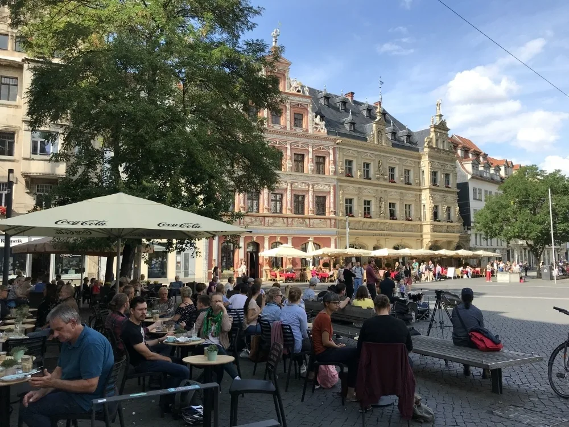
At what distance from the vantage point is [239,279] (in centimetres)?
1806

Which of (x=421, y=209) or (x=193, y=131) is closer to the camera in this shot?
(x=193, y=131)

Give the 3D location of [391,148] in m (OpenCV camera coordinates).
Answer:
(9.47, -5.70, 43.09)

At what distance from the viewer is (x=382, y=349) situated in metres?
5.30

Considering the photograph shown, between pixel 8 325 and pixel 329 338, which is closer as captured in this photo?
pixel 329 338

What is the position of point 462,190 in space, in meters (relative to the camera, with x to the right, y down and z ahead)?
(19.93, -2.58, 54.69)

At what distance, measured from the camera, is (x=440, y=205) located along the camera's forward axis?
4619cm

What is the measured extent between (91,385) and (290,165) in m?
33.3

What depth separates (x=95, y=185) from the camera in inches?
544

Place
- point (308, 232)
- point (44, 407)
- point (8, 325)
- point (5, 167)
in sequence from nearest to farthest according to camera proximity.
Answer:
point (44, 407), point (8, 325), point (5, 167), point (308, 232)

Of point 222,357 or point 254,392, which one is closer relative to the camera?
point 254,392

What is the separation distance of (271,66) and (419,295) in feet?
30.0

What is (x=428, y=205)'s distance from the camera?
45031mm

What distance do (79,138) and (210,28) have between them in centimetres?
521

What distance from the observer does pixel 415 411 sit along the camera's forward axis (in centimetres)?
557

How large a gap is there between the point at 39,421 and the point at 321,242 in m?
34.1

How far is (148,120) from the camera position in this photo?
12.2m

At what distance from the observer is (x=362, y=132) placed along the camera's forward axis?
4262 cm

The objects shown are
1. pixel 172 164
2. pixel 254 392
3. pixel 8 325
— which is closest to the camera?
pixel 254 392

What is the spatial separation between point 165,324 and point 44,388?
148 inches

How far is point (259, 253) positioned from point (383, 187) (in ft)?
46.7

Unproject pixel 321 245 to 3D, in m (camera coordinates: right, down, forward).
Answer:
(2.88, 2.44, 37.75)

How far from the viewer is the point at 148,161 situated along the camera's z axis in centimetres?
1284
